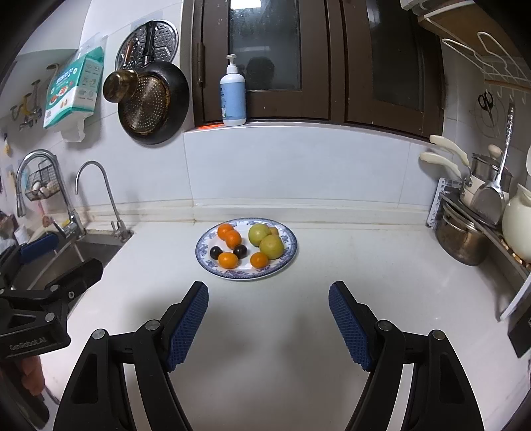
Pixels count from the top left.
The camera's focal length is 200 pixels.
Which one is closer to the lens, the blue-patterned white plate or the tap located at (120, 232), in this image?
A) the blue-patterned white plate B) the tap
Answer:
A) the blue-patterned white plate
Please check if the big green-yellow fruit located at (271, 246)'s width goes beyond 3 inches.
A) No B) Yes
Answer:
A) No
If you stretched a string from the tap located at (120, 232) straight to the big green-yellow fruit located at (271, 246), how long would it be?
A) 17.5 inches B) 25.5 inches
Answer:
A) 17.5 inches
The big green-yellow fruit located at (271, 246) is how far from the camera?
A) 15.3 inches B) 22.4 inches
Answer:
A) 15.3 inches
